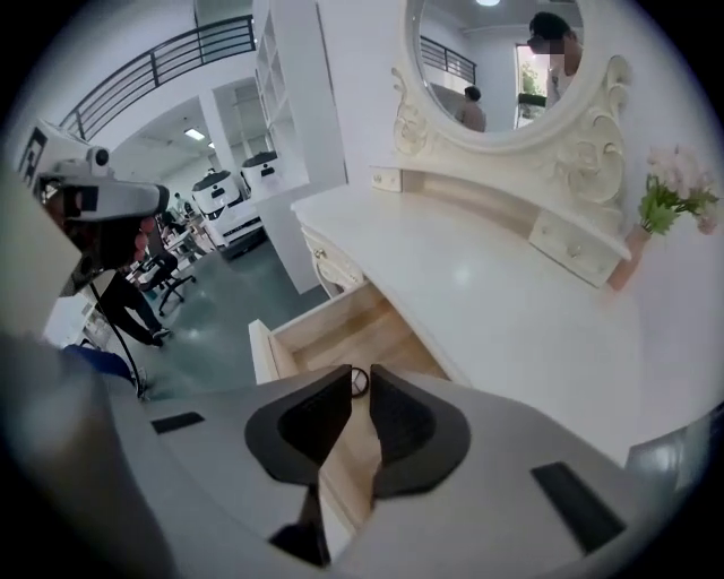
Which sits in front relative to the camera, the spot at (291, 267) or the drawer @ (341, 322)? The drawer @ (341, 322) is nearer.
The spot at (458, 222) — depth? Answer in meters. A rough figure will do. Close to 0.33 m.
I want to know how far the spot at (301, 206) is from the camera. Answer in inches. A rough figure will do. 22 in.
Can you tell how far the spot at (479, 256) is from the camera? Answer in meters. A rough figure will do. About 0.25 m from the camera.
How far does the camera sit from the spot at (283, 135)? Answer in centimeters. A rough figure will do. It's about 103 cm away.
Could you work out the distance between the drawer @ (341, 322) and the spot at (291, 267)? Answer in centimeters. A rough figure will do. Approximately 98 cm.
